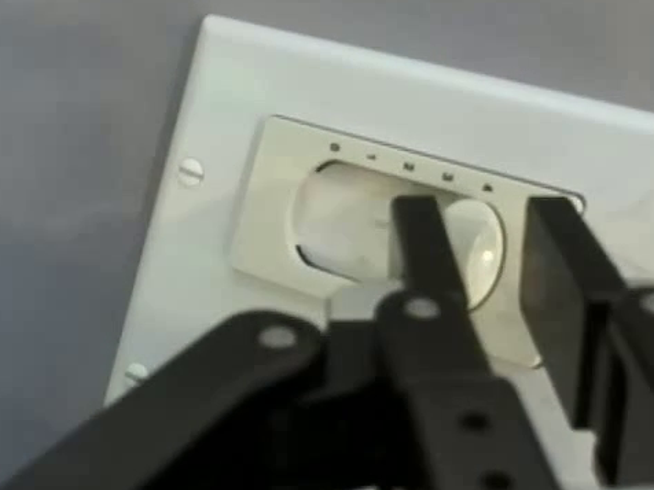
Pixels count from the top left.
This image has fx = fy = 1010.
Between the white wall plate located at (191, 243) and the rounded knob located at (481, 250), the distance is 2.5 in.
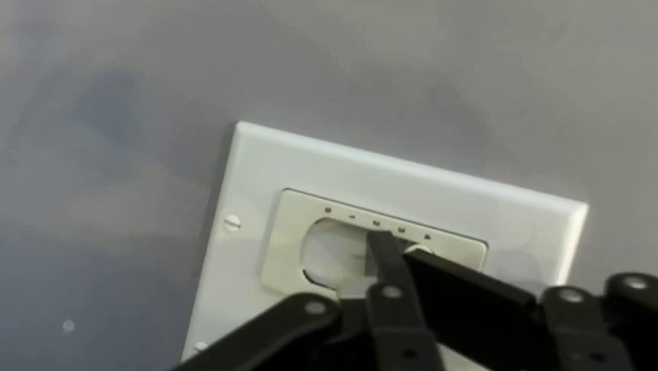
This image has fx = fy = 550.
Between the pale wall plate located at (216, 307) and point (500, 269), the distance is 3.8 in.
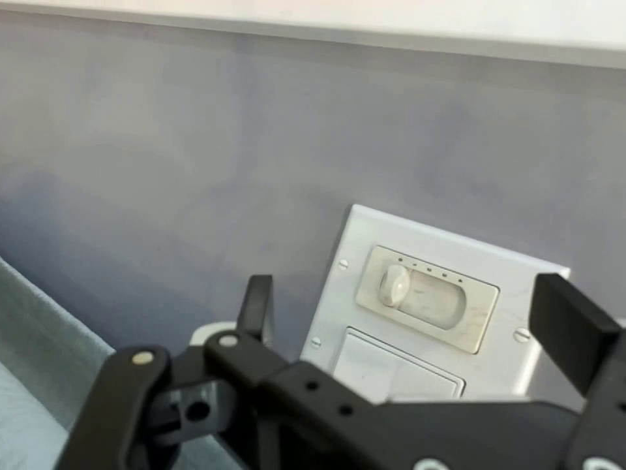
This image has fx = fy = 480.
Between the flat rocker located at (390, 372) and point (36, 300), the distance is 10.2 in.
